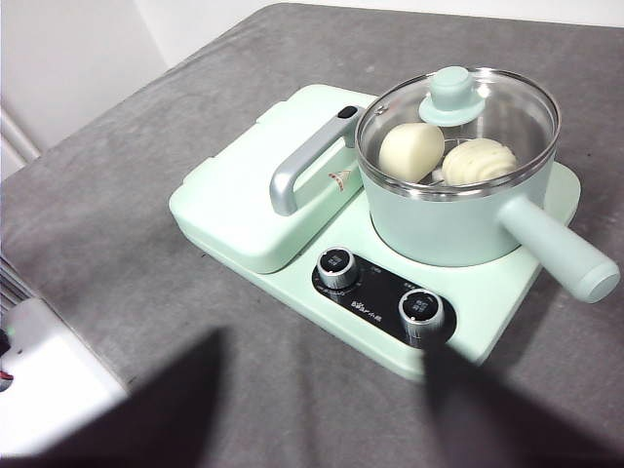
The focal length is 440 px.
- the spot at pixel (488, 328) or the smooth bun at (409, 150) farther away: smooth bun at (409, 150)
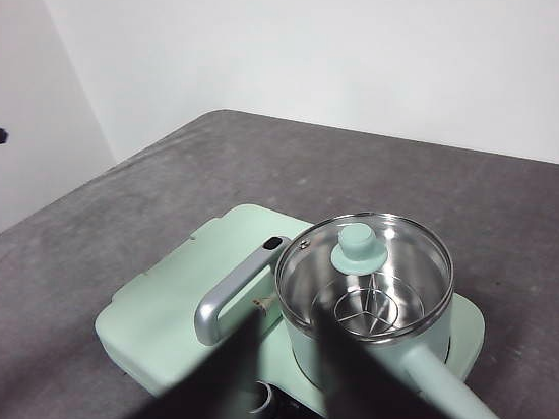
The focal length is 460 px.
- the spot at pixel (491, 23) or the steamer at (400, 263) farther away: spot at pixel (491, 23)
